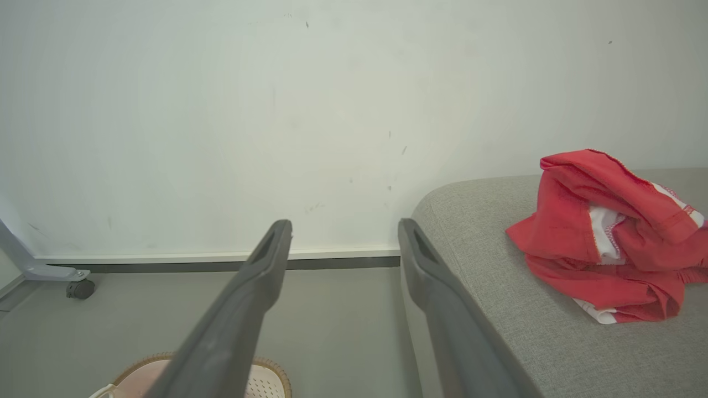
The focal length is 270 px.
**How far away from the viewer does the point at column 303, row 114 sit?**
About 547 mm.

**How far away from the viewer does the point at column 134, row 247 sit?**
About 773 mm.

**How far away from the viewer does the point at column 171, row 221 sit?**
About 711 mm.

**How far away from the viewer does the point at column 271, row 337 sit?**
About 615 mm.

